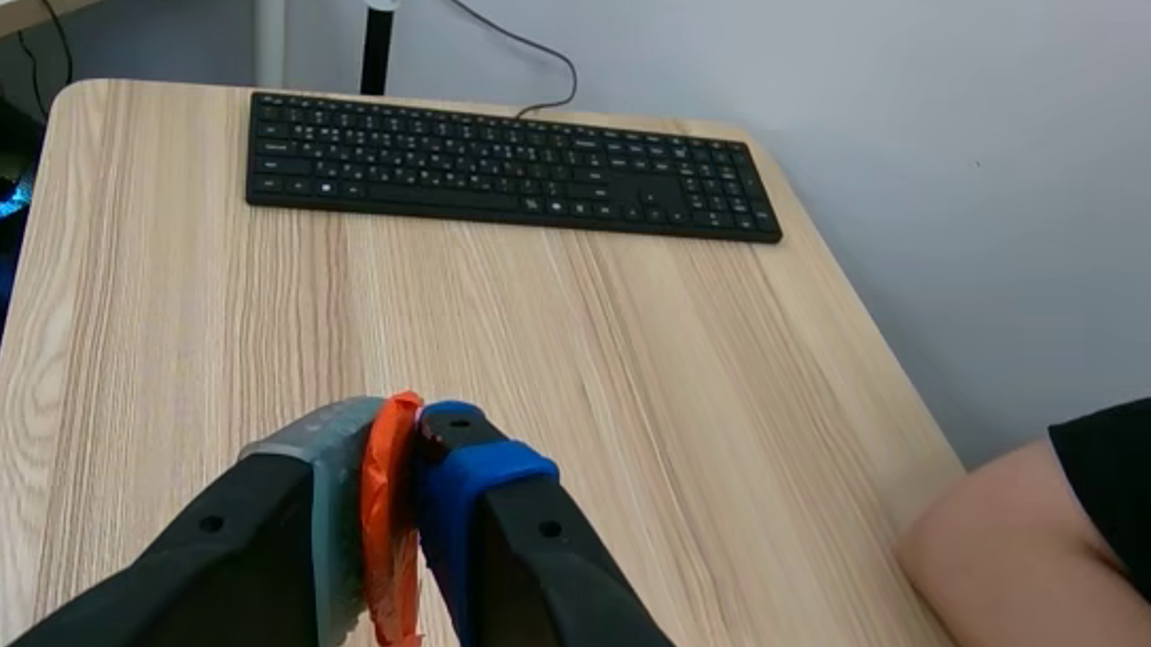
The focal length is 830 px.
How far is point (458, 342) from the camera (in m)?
0.531
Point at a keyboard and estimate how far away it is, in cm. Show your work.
Position in the image: (505, 164)
Edge pixels: (248, 148), (764, 186)
Apparent size = sqrt((764 - 248)^2 + (186 - 148)^2) = 517 px
Real size: about 40.8 cm
Depth = focal length * real size / apparent size = 830 * 40.8 / 517 = 65.5 cm
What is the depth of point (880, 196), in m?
0.718
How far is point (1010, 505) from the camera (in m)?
0.433
